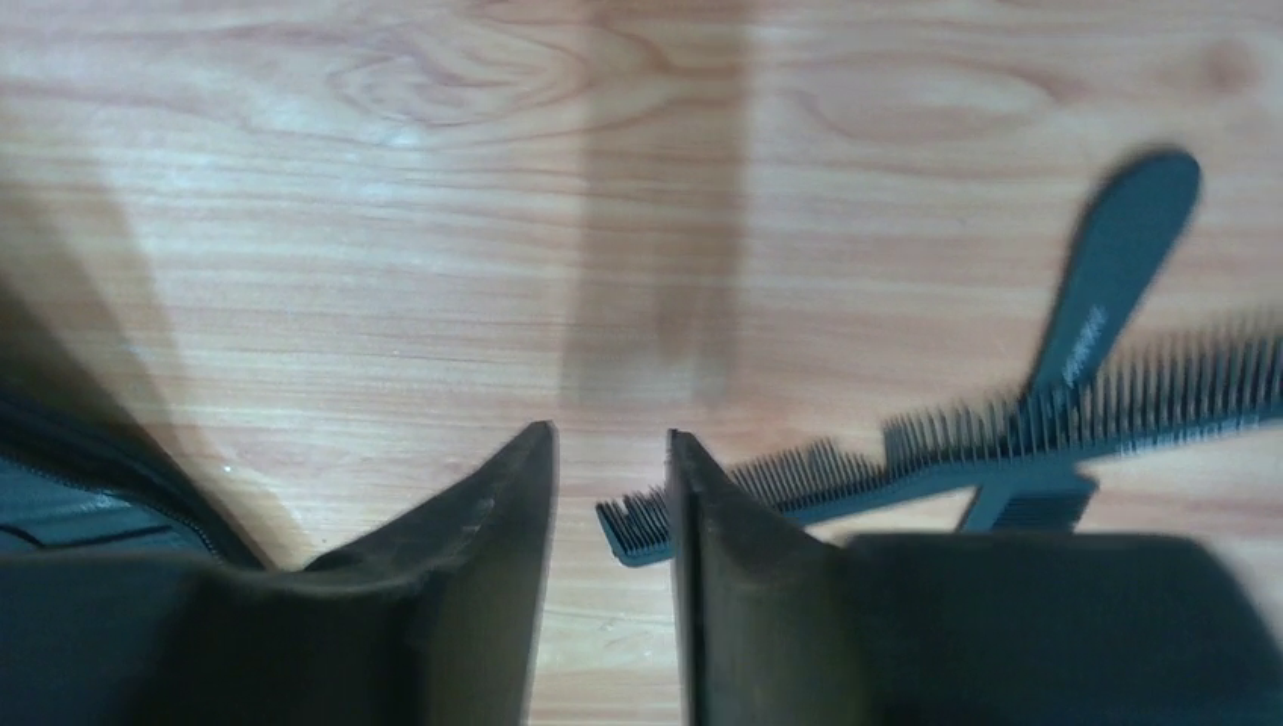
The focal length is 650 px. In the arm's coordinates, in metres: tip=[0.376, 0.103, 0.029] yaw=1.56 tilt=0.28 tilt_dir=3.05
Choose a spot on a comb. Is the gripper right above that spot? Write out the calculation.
Comb: pixel (1182, 392)
Going straight down, the gripper lands at: (610, 401)
Gap right in the image: about 0.140 m
Gap up in the image: about 0.002 m
Image right, in the arm's axes = (cos(yaw), sin(yaw)) = (cos(1.56), sin(1.56)) = (0.011, 1.000)
Image up, in the arm's axes = (-sin(yaw), cos(yaw)) = (-1.000, 0.011)
Move = gap right * image right + gap up * image up = 0.140 * (0.011, 1.000) + 0.002 * (-1.000, 0.011) = (0.000, 0.140) m
New position = tip + move = (0.376, 0.103) + (0.000, 0.140) = (0.376, 0.243) m
Length of the move = sqrt(0.000^2 + 0.140^2) = 0.140 m
Lined up (within 0.02 m)? 0.140 >= 0.02, so no
